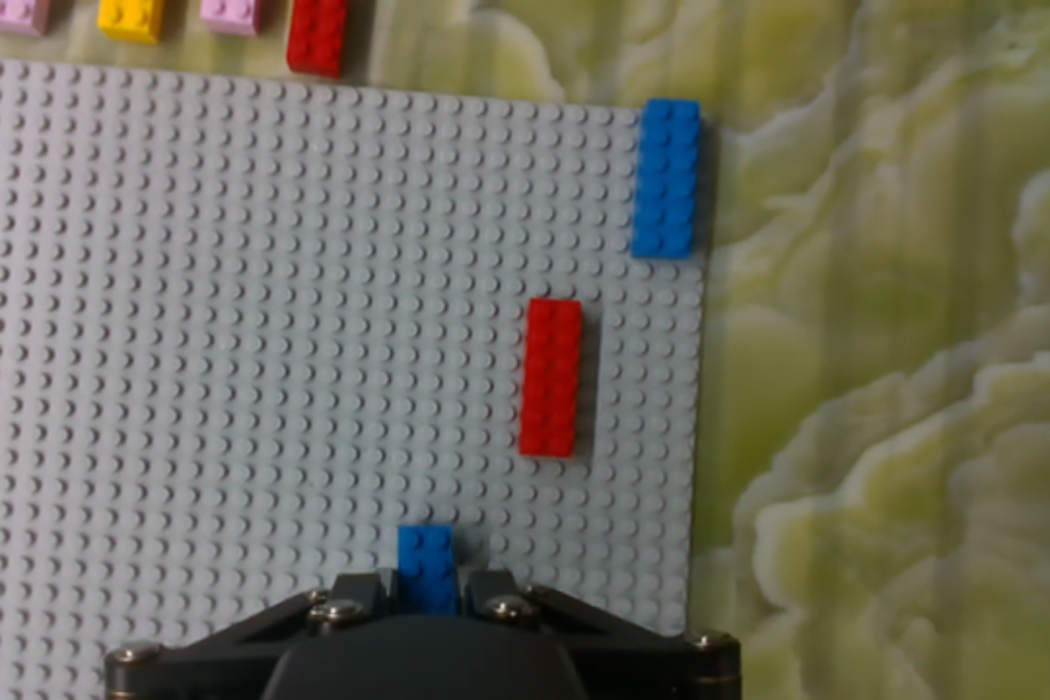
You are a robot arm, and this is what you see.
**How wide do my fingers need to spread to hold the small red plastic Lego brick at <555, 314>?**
1.6 cm.

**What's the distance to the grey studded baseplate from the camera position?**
27.1 cm.

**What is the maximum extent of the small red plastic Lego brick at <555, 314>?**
4.7 cm.

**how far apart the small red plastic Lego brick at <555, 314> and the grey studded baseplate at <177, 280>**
11.6 cm.

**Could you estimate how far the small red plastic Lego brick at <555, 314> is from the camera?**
26.4 cm.

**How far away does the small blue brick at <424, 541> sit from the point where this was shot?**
24.8 cm.

